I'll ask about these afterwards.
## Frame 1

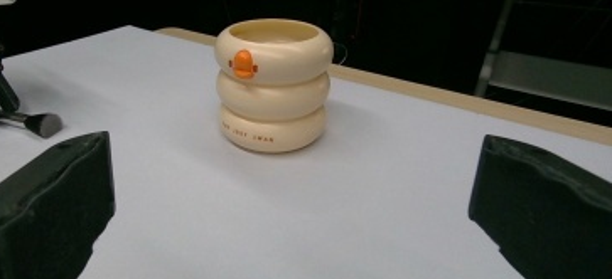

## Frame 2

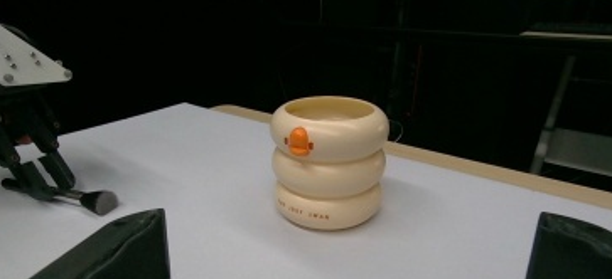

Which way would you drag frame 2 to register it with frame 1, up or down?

up

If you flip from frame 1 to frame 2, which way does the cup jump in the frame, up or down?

down

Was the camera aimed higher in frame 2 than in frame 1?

yes

